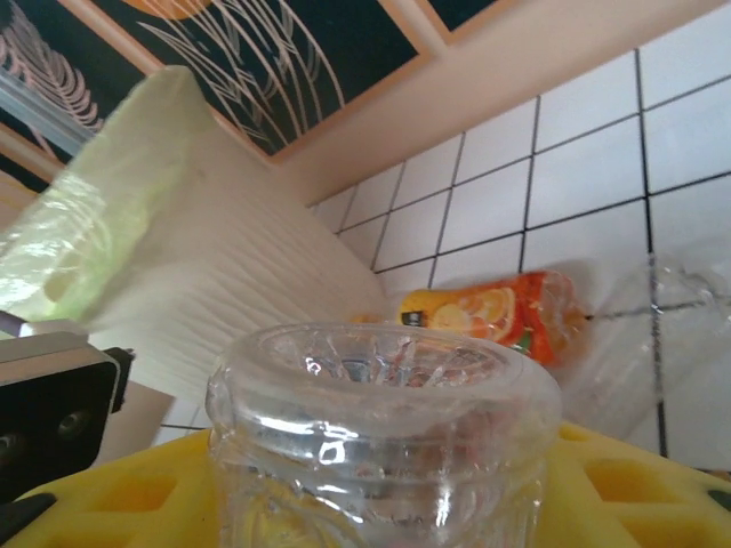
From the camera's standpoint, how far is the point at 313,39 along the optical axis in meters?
0.537

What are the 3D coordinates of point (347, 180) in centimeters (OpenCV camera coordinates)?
(-2.8, -15.6, 72.1)

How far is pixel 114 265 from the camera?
29.4 centimetres

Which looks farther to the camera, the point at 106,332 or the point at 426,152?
the point at 426,152

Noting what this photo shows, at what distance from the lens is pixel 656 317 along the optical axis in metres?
0.285

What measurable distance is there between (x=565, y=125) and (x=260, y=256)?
0.326 metres

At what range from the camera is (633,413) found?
0.866 ft

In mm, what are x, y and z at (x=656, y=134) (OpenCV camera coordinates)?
(238, -118, 365)

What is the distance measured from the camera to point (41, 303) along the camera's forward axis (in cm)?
29.5

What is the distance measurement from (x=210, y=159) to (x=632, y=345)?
0.327 m

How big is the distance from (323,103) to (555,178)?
0.336m

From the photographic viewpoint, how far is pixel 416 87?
55.3cm

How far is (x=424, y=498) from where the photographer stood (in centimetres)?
6.1

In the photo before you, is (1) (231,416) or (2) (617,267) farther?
(2) (617,267)

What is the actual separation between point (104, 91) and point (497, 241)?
65.1 centimetres

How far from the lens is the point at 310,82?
589 mm

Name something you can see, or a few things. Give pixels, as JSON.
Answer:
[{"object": "clear bottle", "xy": [383, 389]}]

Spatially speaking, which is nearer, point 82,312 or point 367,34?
point 82,312
